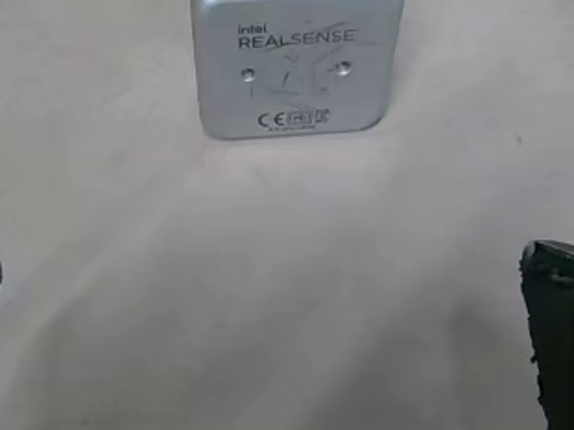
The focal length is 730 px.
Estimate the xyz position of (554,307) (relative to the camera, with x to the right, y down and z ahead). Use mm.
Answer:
(32, 11, 95)

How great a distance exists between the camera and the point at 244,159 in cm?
16.5

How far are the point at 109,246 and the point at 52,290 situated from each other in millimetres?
15

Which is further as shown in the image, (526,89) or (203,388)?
(526,89)

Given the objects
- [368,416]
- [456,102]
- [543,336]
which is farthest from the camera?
[456,102]

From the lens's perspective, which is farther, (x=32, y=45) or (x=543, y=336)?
(x=32, y=45)

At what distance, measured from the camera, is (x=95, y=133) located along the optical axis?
0.169m

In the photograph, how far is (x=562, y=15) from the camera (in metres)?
0.198

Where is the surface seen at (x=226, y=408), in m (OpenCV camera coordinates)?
(-0.011, 0.034, 0.130)

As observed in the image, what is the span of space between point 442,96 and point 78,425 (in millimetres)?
111

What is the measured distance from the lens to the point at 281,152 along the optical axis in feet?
0.546

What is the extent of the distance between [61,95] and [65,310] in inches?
2.44

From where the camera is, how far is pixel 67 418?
12.7 cm

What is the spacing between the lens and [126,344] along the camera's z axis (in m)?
0.136

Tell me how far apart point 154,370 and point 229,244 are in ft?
0.102

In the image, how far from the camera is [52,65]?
0.600 feet

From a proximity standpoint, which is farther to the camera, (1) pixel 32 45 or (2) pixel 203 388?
(1) pixel 32 45

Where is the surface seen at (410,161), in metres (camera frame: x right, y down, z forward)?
(0.027, -0.012, 0.166)

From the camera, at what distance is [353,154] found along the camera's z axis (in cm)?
16.7

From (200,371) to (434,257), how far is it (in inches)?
2.05

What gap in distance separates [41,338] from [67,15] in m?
0.099

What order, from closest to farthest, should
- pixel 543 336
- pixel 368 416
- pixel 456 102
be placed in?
pixel 543 336
pixel 368 416
pixel 456 102

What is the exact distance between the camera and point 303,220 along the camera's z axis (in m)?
0.155
